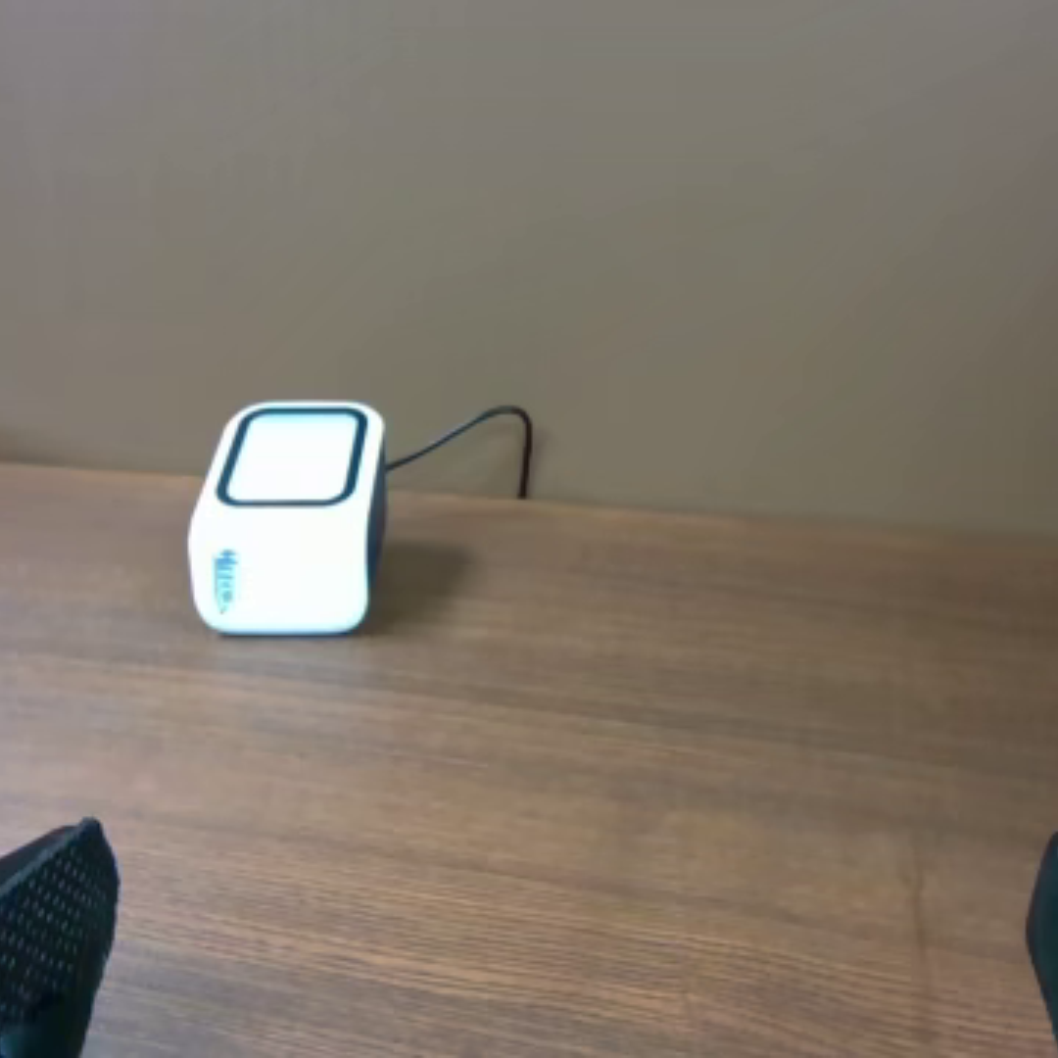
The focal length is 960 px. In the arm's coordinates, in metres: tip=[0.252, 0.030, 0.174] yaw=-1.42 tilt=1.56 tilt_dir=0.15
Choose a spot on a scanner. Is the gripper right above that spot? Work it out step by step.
Scanner: at (295, 512)
Where the gripper would land: below the picture
Error right in the picture ≈ -0.139 m
Error up in the picture ≈ 0.365 m
Picture right, in the arm's axes = (cos(yaw), sin(yaw)) = (cos(-1.42), sin(-1.42)) = (0.150, -0.989)
Picture up, in the arm's axes = (-sin(yaw), cos(yaw)) = (0.989, 0.150)
Move = error right × picture right + error up × picture up = -0.139 × (0.150, -0.989) + 0.365 × (0.989, 0.150) = (0.340, 0.192) m
New position = tip + move = (0.252, 0.030) + (0.340, 0.192) = (0.592, 0.222) m
Length of the move = √(0.340² + 0.192²) = 0.390 m
Lined up (within 0.02 m)? 0.390 ≥ 0.02, so no
